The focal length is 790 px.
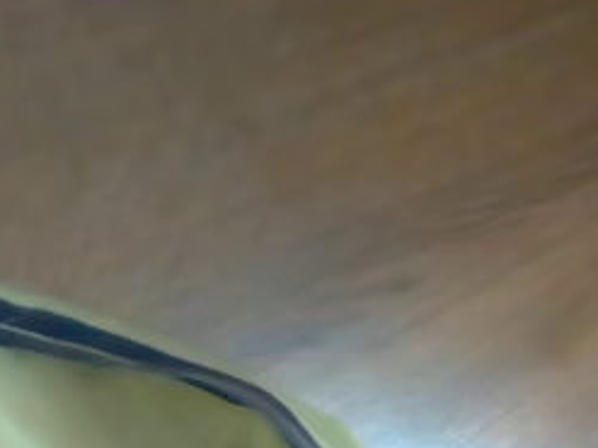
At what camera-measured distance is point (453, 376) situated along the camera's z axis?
35.7 cm

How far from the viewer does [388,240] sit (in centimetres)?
35.4

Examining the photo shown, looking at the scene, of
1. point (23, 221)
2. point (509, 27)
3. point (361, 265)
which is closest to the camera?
point (23, 221)

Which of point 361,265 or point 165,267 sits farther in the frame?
point 361,265

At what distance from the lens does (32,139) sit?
285 millimetres

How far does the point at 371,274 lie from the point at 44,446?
236 mm

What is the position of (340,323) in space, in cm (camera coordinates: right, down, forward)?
(1.7, 4.3, 33.3)

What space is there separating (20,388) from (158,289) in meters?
0.178

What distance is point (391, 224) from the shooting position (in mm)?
355

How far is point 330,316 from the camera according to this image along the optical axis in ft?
1.087

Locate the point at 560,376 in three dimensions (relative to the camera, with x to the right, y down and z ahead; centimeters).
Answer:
(13.0, 7.6, 38.9)

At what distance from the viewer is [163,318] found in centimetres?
29.6

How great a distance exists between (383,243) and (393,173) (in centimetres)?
3.3

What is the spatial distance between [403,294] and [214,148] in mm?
106

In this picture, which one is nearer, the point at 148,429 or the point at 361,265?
the point at 148,429

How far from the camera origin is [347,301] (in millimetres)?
337

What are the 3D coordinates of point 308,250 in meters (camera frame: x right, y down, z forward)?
(0.004, 0.012, 0.332)

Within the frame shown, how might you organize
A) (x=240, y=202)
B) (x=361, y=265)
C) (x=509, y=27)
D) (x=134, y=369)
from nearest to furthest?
(x=134, y=369) < (x=240, y=202) < (x=361, y=265) < (x=509, y=27)

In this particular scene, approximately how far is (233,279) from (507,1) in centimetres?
21.9

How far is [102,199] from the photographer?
0.293m

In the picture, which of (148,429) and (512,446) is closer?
(148,429)

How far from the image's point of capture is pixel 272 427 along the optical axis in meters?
0.097

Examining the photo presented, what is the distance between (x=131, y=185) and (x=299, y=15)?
113 mm
